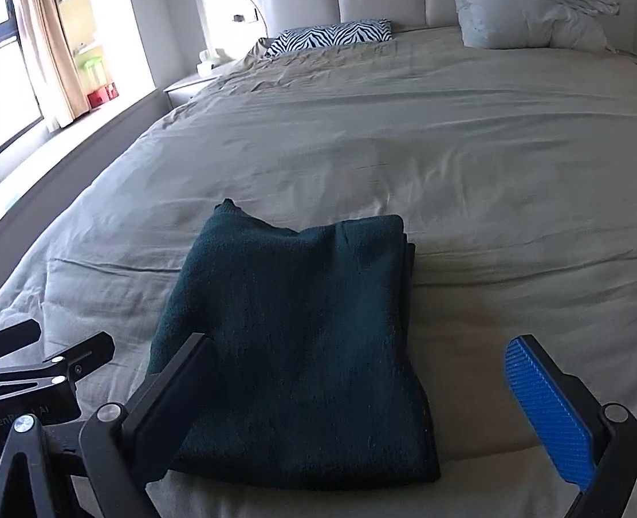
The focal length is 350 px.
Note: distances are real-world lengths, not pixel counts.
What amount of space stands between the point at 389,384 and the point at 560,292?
20.6 cm

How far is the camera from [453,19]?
149.2 centimetres

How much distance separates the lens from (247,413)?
8.86 inches

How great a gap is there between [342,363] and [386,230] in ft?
0.46

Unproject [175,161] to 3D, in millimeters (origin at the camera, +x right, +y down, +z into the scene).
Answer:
(-307, -199, 689)

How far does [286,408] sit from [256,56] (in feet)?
5.77

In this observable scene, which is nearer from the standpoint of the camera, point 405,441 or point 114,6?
point 405,441

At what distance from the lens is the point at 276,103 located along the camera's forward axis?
85.0cm

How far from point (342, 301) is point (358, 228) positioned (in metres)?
0.09

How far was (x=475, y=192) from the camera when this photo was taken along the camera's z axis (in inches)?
16.46

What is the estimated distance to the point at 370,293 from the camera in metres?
0.27

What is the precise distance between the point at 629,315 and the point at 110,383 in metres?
0.52

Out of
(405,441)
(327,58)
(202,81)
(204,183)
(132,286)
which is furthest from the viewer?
(202,81)

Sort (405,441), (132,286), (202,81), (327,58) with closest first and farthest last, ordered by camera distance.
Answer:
1. (405,441)
2. (132,286)
3. (327,58)
4. (202,81)

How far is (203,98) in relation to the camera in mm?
1108

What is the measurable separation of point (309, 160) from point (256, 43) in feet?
4.77

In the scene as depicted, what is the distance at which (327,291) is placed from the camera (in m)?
0.28

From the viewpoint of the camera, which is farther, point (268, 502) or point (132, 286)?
point (132, 286)

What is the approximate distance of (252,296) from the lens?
0.929 feet

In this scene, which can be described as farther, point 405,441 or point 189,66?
point 189,66

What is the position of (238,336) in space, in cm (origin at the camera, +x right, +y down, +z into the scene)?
(-6.2, 5.9, 26.2)

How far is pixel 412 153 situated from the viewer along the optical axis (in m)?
0.52

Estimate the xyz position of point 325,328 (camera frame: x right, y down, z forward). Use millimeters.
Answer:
(5, 51, 257)
